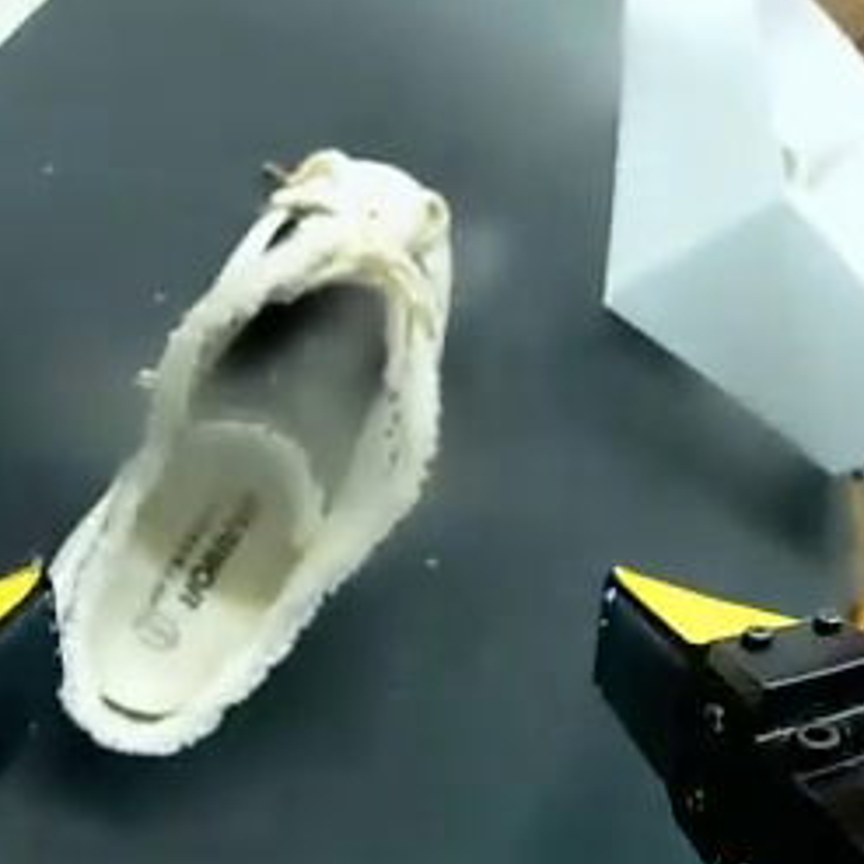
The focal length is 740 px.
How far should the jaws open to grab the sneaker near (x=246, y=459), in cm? 8.4 centimetres
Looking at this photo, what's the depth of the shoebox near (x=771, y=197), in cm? 32.8 centimetres
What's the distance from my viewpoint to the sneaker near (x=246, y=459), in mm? 265 millimetres
